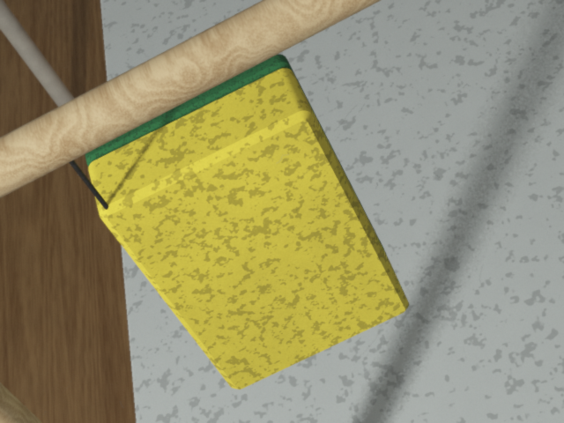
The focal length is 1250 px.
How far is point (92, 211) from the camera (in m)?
1.828
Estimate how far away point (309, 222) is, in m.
0.381
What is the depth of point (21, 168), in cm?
33.0
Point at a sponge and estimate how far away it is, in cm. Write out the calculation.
Position in the image: (248, 225)
Endpoints: (149, 280), (348, 179)
Span in the image = sqrt((348 - 149)^2 + (280 - 179)^2) = 223 px
Physical span ≈ 6.8 cm
Depth = focal length * physical span / span in the image = 1250 * 6.8 / 223 = 38.1 cm
